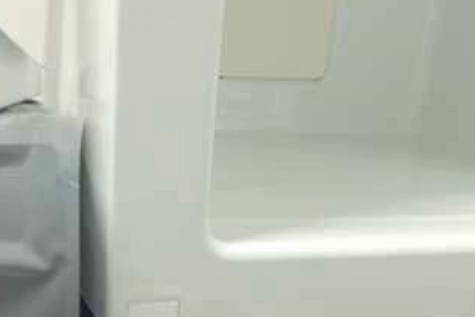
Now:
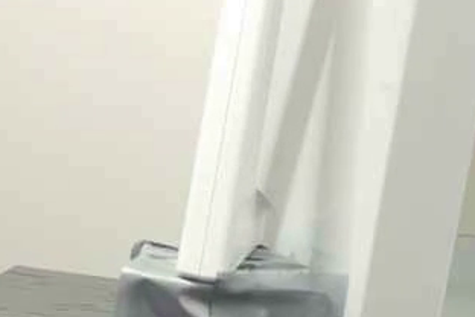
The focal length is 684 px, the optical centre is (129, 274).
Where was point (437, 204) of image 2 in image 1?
[194, 18]
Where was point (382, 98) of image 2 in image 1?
out of view
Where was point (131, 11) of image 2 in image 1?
out of view
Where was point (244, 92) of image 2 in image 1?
out of view
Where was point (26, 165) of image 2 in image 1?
out of view
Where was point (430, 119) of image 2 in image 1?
out of view
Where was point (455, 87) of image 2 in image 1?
out of view
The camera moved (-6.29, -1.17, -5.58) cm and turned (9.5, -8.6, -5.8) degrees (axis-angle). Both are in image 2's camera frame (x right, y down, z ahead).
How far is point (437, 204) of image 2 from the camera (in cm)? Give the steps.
Same point in image 1: (194, 18)
Lens distortion: small
Corrected for the turn = (194, 18) rotated by (-9.5, 8.6, 5.8) degrees = (314, 148)
Disparity in x = 314 - 437 = -123 px
Pixels from centre = 314 - 129 = 185 px
Depth = (focal length * move right - pixels from centre * move ahead) / disparity = (684 * (-6.29) - 185 * (-5.58)) / (-123) = (-4302.36 - (-1032.3)) / (-123) = -3270.06 / (-123) = 26.6 cm
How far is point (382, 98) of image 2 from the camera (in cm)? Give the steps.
Same point in image 1: out of view, so can't triangulate
Estimated depth: about 26.9 cm
